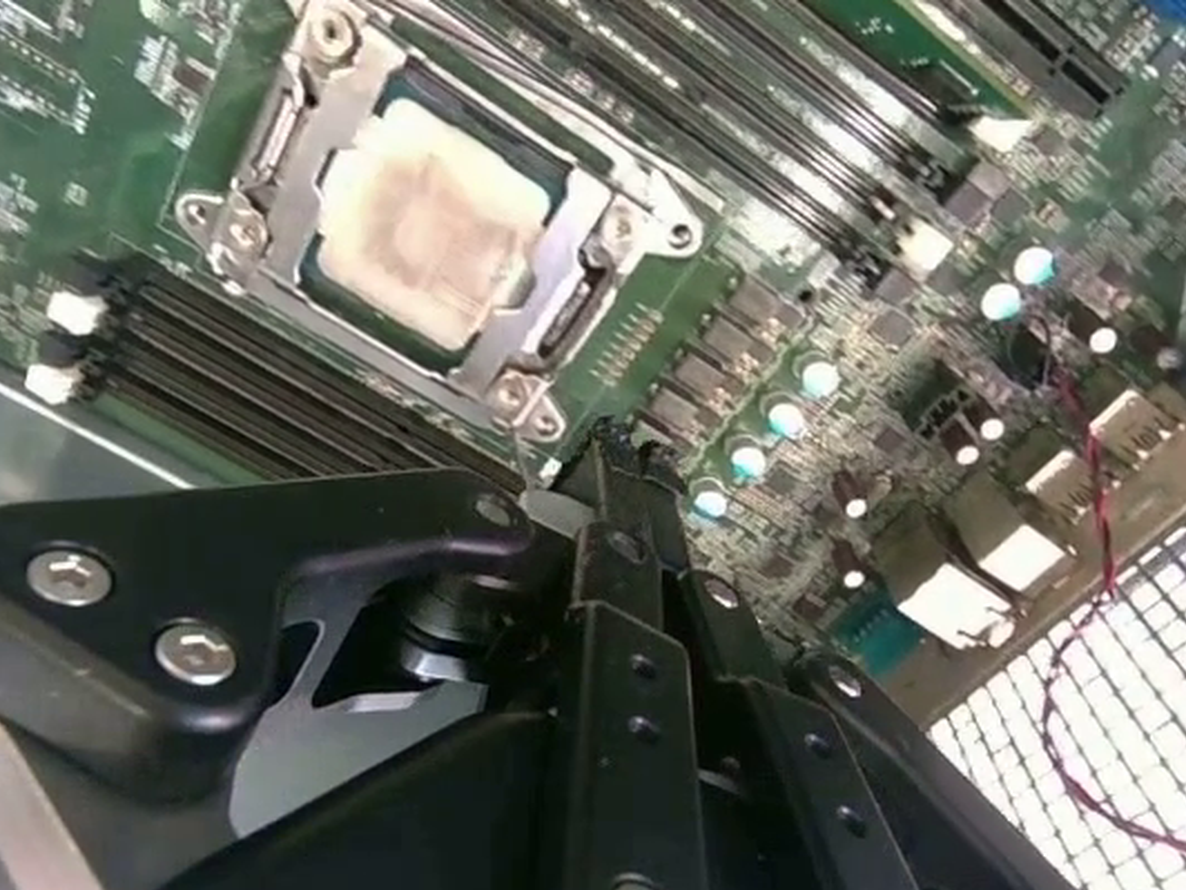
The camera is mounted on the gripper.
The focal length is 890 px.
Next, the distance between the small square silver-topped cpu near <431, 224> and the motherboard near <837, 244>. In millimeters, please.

88

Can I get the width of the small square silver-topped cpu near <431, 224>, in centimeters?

4.8

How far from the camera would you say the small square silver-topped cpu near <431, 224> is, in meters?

0.190

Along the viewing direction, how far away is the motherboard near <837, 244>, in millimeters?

191

